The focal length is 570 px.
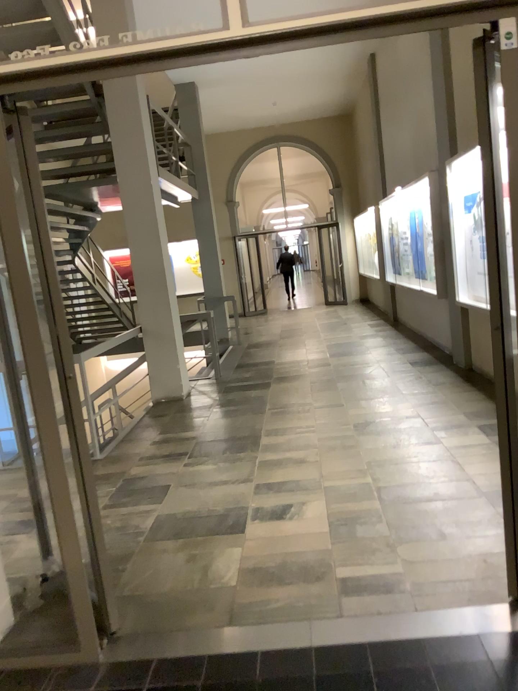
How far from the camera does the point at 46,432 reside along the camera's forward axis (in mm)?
2094

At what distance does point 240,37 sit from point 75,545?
1.88 meters

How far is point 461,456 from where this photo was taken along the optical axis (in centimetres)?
388

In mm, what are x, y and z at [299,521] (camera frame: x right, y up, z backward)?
(218, -983, -3172)

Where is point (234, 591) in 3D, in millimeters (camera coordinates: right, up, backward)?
(-114, -1113, -2574)

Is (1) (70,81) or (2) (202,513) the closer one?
(1) (70,81)

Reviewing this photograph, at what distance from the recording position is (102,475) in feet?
14.2

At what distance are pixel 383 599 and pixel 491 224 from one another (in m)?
1.55

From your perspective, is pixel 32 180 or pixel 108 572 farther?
pixel 108 572

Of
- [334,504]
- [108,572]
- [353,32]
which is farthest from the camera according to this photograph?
[334,504]

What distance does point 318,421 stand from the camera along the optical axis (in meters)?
4.96

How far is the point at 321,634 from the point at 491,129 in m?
1.93

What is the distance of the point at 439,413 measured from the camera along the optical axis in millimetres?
4832

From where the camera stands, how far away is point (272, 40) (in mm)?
1821

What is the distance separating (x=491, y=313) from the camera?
213 centimetres

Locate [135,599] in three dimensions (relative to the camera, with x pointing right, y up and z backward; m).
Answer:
(-0.57, -1.16, -2.60)

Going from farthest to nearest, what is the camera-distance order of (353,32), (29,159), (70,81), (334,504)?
(334,504)
(29,159)
(70,81)
(353,32)

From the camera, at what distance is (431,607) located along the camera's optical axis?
2285 mm

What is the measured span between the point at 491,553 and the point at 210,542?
140cm

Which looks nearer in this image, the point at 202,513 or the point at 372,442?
the point at 202,513

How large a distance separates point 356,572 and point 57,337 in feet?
5.44

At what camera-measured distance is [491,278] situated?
6.67 ft

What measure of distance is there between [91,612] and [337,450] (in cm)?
232
